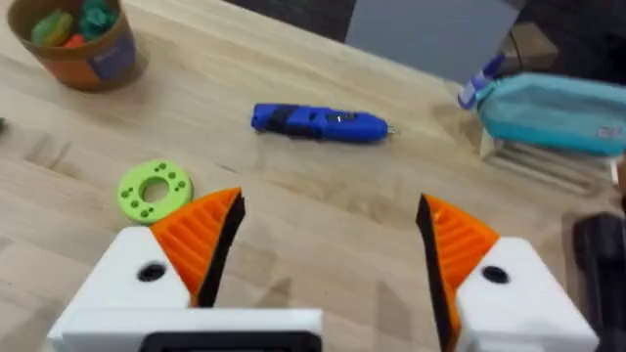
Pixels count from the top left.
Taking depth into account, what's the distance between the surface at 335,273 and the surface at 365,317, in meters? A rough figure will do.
Roughly 0.06 m.
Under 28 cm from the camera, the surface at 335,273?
no
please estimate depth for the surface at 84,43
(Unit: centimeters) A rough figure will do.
I'd say 51 cm.
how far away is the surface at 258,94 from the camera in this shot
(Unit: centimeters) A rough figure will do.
Approximately 58 cm.
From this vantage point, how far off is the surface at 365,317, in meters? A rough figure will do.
Estimated at 0.45 m.
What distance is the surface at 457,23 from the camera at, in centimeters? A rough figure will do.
It's about 137 cm away.
